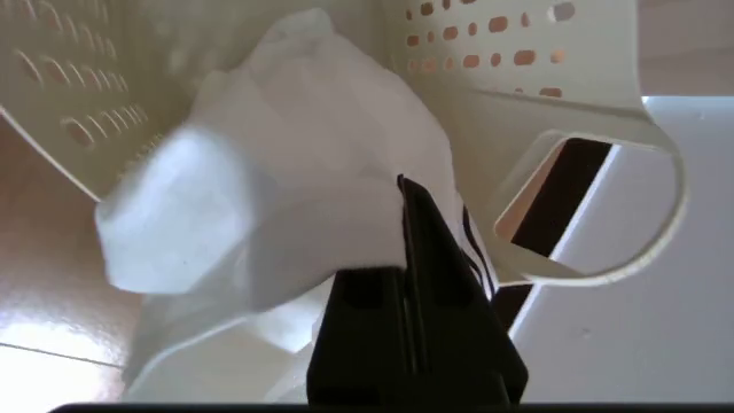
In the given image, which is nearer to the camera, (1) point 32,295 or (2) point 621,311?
(1) point 32,295

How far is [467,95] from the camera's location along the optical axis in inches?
15.35

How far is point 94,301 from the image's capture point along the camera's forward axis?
0.463 meters

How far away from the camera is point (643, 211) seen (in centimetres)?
60.7

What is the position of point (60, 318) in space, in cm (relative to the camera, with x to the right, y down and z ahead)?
(-37.4, 13.2, 45.0)

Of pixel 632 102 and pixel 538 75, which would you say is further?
pixel 538 75

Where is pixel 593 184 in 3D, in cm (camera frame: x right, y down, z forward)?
(42.3, -4.8, 69.0)

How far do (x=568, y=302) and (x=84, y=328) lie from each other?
28.40 inches

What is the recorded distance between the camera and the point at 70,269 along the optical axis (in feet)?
1.459

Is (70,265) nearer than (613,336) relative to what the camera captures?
Yes

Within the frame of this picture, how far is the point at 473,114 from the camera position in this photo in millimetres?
375

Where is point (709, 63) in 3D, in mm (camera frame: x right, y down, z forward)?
(509, -217, 547)

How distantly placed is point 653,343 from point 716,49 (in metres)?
0.427

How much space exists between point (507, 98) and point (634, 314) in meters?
0.424

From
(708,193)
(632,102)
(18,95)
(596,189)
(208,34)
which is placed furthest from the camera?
(596,189)

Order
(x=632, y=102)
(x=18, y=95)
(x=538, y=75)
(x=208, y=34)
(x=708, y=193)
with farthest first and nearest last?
(x=708, y=193)
(x=208, y=34)
(x=538, y=75)
(x=632, y=102)
(x=18, y=95)

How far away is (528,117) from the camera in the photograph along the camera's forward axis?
336 millimetres

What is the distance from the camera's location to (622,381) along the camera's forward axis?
20.90 inches

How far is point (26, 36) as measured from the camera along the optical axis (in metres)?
0.180

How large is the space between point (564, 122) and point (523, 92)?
5.6 cm

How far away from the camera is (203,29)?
0.408m

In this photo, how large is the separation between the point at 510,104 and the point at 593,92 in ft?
0.232

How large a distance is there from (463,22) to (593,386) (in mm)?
545
